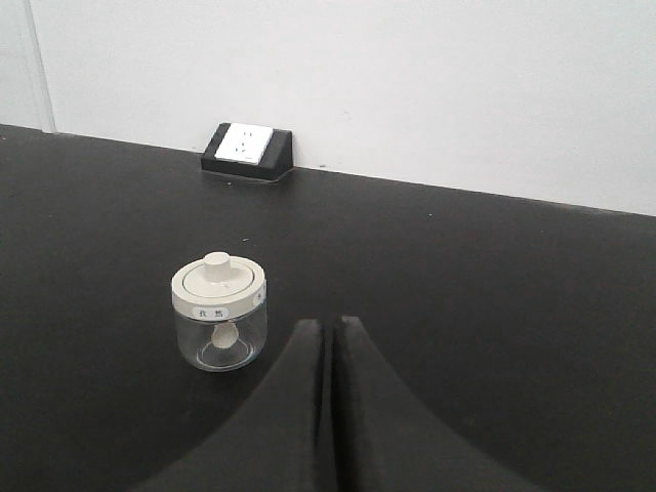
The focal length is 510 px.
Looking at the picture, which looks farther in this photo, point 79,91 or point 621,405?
point 79,91

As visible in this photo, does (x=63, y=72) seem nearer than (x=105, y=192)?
No

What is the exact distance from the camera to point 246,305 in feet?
1.388

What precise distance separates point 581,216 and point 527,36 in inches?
11.20

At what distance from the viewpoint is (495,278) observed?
2.020 feet

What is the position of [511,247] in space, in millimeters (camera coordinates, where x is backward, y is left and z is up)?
(-686, -251, -21)

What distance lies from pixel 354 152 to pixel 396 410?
85.6 centimetres

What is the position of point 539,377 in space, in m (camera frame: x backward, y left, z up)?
(-0.460, -0.193, -0.132)

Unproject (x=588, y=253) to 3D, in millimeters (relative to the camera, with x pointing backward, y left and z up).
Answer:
(-676, -349, -29)

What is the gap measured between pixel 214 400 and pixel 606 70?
69.2cm

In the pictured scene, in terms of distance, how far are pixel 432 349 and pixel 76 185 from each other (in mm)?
661

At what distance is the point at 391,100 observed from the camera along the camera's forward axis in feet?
2.802

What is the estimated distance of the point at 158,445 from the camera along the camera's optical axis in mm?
385

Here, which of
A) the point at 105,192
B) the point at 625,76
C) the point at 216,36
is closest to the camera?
the point at 625,76

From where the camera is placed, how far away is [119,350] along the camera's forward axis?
48.3 centimetres

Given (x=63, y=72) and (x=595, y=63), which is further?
(x=63, y=72)

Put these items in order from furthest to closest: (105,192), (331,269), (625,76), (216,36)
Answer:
(216,36) > (105,192) > (625,76) > (331,269)

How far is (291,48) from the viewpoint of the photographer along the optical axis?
2.865ft

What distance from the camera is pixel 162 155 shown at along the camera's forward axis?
3.289 feet

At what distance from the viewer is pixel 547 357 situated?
48.7cm

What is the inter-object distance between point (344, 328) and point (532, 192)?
805 millimetres

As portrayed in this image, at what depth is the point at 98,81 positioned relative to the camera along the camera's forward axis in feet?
3.405

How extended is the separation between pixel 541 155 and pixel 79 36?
897 millimetres
